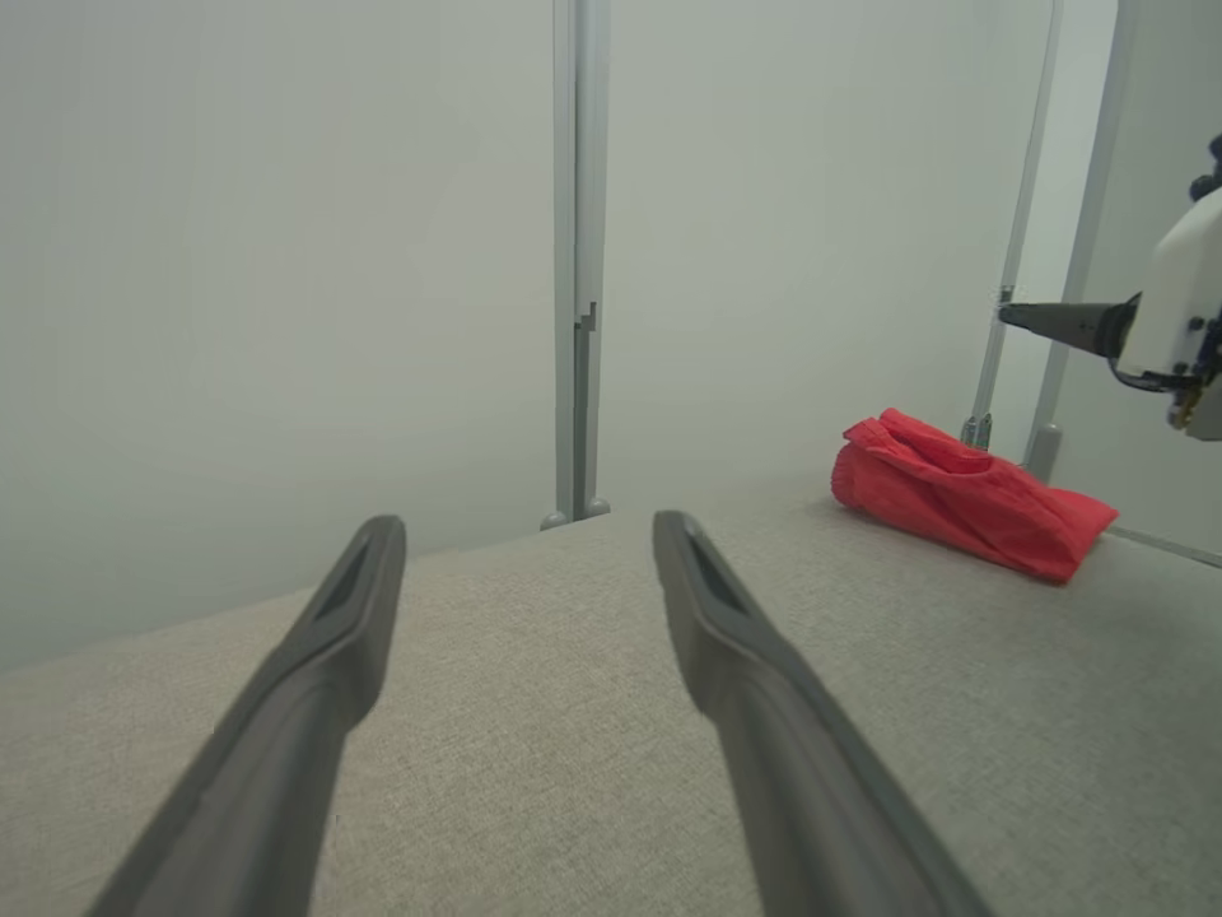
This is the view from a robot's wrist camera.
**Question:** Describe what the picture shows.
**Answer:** Two gray gripper fingers reach over a beige fabric-like surface with a crumpled piece of red fabric on the right, pale panels behind it, and part of another robot arm at the right edge.

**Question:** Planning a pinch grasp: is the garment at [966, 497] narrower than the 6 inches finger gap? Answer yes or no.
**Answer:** yes

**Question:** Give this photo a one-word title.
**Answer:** Workspace

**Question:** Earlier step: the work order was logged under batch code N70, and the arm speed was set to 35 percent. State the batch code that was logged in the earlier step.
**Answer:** The batch code logged was N70.

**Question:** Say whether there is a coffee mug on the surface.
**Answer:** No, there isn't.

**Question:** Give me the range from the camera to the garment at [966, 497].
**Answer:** 15.0 inches

